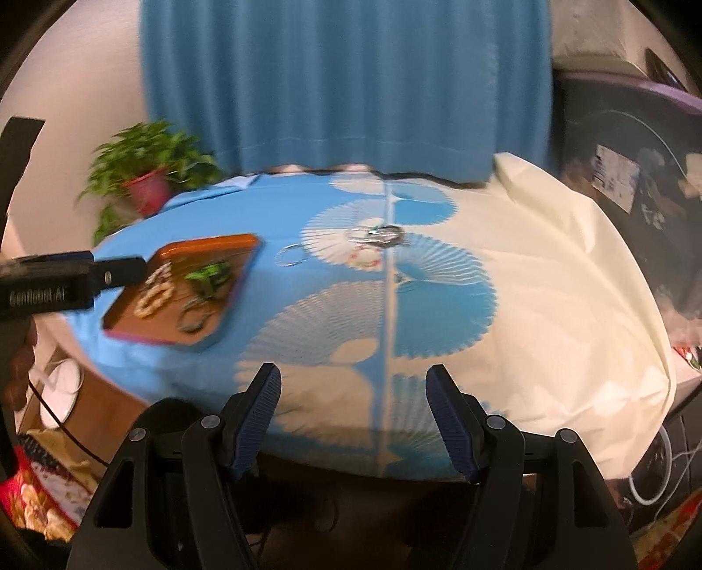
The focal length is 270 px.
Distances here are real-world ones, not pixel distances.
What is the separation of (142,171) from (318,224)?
0.571m

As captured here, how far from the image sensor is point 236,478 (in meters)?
0.060

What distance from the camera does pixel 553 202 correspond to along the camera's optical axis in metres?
0.469

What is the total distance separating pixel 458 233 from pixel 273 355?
384 millimetres

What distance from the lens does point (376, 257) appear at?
0.412m

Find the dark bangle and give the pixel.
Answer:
[386, 235]

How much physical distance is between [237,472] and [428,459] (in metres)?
0.209

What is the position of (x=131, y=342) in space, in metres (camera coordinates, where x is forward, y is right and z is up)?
(0.284, -0.310, -0.065)

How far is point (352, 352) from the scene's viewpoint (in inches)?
11.14

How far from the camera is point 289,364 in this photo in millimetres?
270

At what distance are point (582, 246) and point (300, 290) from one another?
57.1 cm

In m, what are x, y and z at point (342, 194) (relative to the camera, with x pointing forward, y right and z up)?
(0.612, -0.022, 0.245)

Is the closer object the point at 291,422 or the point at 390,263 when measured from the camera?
the point at 291,422

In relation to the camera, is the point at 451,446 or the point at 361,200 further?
the point at 361,200

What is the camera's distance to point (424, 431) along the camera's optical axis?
0.746 ft

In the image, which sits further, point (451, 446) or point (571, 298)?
point (571, 298)

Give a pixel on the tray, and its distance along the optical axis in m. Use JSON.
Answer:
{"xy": [228, 241], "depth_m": 0.459}

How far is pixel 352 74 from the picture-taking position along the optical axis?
539mm

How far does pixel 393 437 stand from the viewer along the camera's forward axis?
23.0 cm
